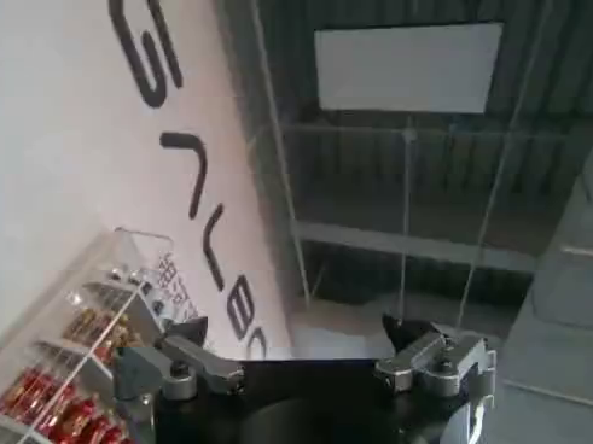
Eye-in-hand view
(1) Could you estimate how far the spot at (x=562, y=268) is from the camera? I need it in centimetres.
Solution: Around 250.3 centimetres.
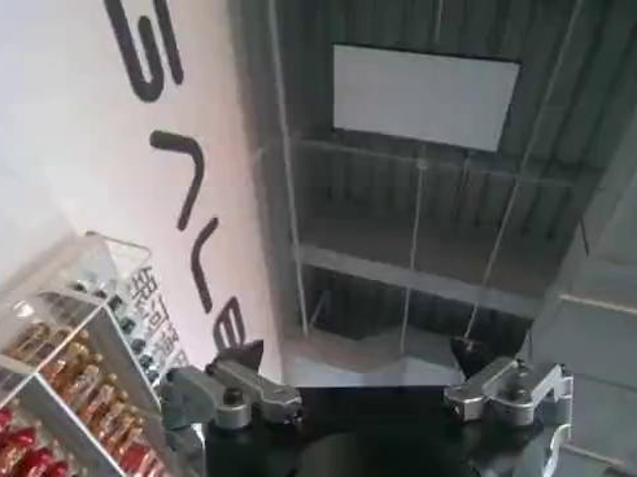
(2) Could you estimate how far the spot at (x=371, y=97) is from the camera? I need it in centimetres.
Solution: Around 282.1 centimetres.
